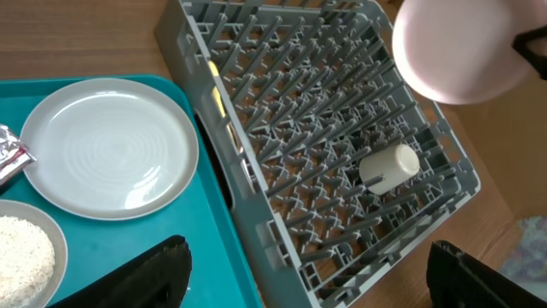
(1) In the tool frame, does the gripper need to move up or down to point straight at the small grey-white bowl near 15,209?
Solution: down
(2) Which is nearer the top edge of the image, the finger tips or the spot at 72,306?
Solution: the finger tips
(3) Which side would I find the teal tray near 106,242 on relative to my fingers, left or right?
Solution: left
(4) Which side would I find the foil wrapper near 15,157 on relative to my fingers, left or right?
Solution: left
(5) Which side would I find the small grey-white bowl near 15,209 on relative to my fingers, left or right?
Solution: left
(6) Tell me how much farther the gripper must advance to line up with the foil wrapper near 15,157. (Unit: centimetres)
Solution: 19.5
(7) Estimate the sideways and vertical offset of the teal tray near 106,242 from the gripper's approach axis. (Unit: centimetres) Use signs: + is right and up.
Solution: (-22.7, -18.4)
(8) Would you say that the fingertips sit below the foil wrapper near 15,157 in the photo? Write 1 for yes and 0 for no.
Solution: 1
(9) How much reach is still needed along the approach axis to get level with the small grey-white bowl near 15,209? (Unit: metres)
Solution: 0.165
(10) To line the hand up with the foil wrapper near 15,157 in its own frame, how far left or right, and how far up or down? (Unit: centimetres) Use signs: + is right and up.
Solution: (-28.8, -7.7)
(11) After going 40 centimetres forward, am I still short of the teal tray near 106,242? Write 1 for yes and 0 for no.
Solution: 0
